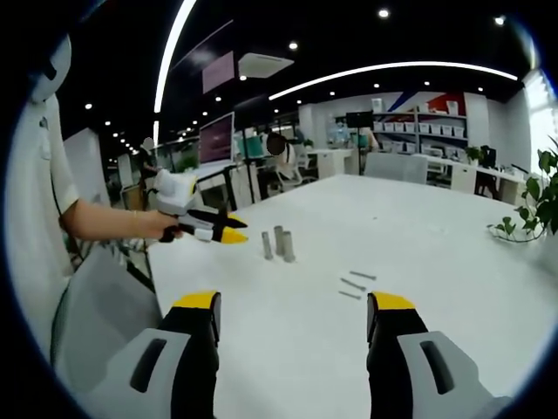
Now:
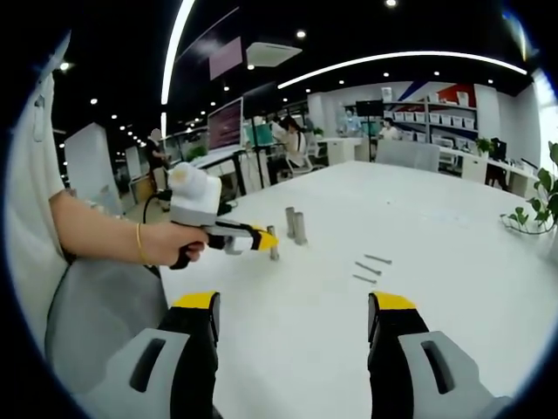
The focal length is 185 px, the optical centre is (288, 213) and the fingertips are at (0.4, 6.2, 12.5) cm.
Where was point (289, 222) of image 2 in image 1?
[278, 240]
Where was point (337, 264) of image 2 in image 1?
[325, 280]
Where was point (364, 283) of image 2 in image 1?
[349, 299]
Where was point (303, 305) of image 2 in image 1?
[293, 318]
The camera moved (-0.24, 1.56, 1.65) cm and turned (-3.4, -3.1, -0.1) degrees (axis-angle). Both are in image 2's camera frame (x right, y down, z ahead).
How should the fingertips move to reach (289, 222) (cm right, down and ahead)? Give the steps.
Match in image 1: (278, 240)
Lens distortion: small
Without the rotation = (278, 240) rotated by (3.4, 3.1, 0.1) degrees = (288, 229)
Parallax in y = 229 - 222 = 7 px, too small to triangulate
Depth ≈ 39.0 cm
Right of the camera ≈ 0.4 cm
Down from the camera ≈ 1.9 cm
Offset = (right, down, depth) - fingertips = (0.4, 1.9, 39.0) - (0.4, 6.2, 12.5) = (0.0, -4.3, 26.5) cm
Between the fingers? no
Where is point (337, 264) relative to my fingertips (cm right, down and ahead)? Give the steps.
Match in image 1: (325, 280)
Lens distortion: small
Without the rotation = (325, 280) rotated by (3.4, 3.1, 0.1) degrees = (335, 269)
Parallax in y = 269 - 264 = 5 px, too small to triangulate
Depth ≈ 30.0 cm
Right of the camera ≈ 8.5 cm
Down from the camera ≈ 8.8 cm
Offset = (right, down, depth) - fingertips = (8.5, 8.8, 30.0) - (0.4, 6.2, 12.5) = (8.1, 2.6, 17.5) cm
Between the fingers? no
